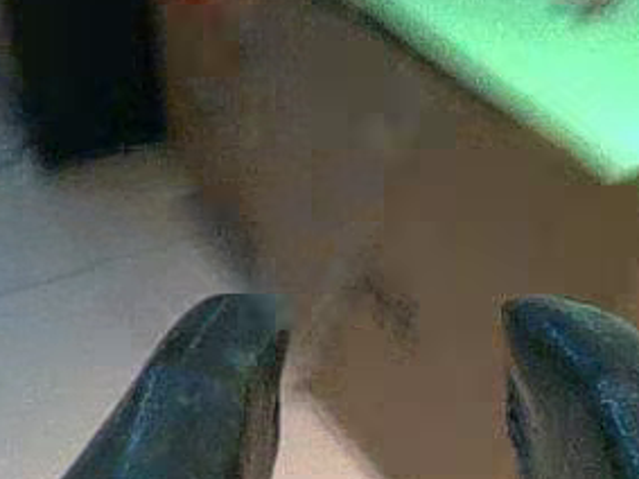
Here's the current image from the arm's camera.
Operator: Tell me the distance from the viewpoint to the spot at column 211, row 403. In mm, please.
Robot: Roughly 71 millimetres.
Operator: Estimate the camera's range to the spot at column 558, row 44. In mm, please.
Robot: Estimated at 580 millimetres.
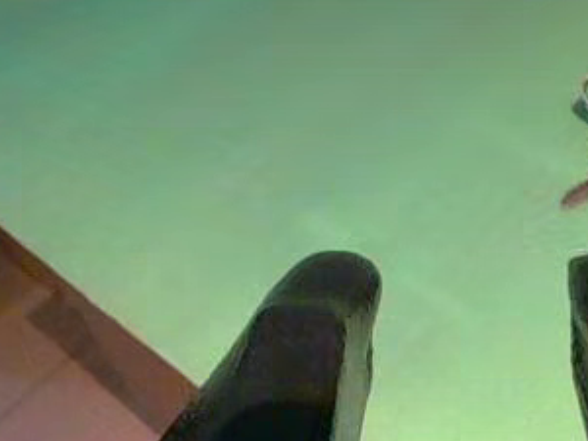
Operator: Tell me the distance from the viewpoint to the spot at column 224, row 118. In mm, please.
Robot: Roughly 411 millimetres.
Operator: Estimate the camera's range to the spot at column 490, row 191. In mm, please.
Robot: Estimated at 346 millimetres.
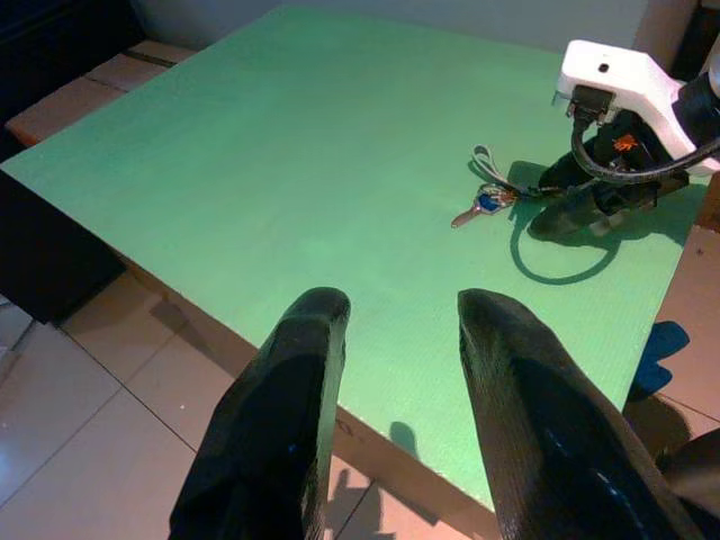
Operator: Tell me the distance from the viewpoint to the spot at column 385, row 154. In mm, please.
Robot: Roughly 407 millimetres.
Operator: Estimate the camera's range to the spot at column 350, row 179. In mm, please.
Robot: Estimated at 391 millimetres.
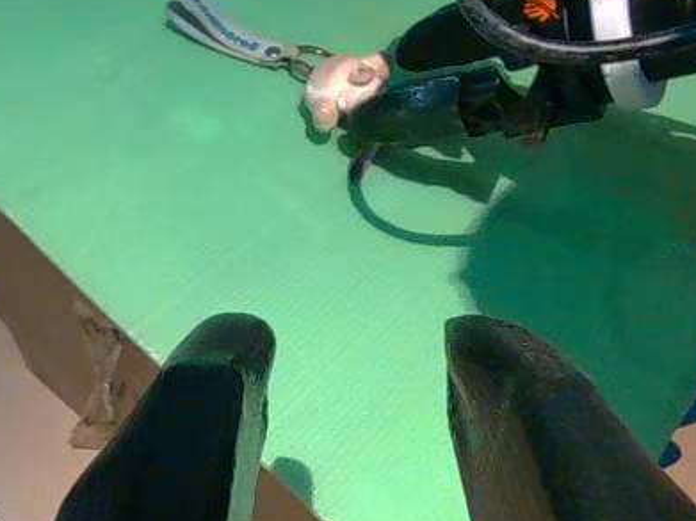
Operator: Tell me the distance from the viewpoint to the spot at column 226, row 461. In mm, please.
Robot: Roughly 65 millimetres.
Operator: Estimate the camera's range to the spot at column 481, row 256. In mm, please.
Robot: Estimated at 286 millimetres.
